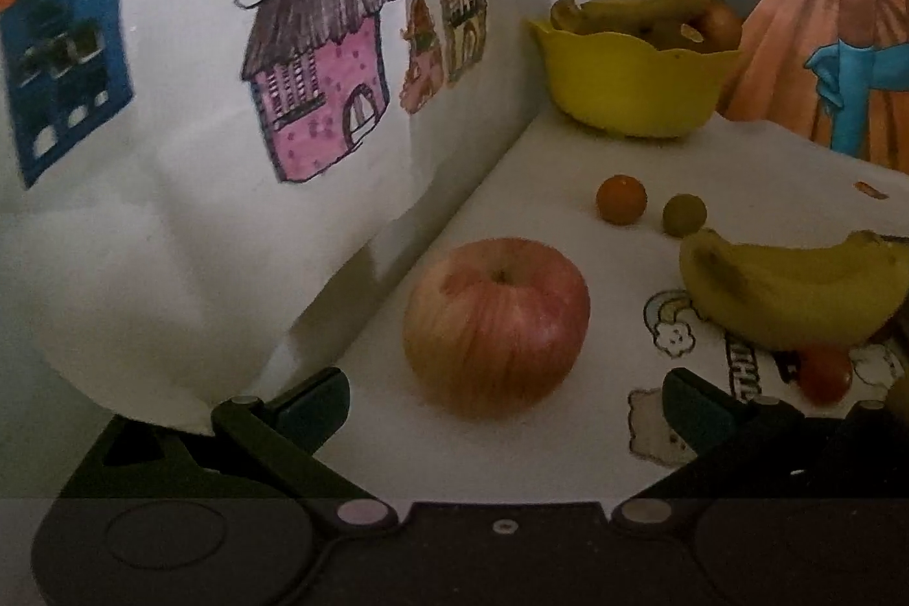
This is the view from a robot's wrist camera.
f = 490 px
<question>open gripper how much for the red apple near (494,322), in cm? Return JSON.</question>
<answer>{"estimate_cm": 6}</answer>
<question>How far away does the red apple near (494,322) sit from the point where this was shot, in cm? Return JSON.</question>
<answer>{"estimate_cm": 15}</answer>
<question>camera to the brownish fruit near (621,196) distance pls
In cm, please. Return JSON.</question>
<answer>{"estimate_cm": 29}</answer>
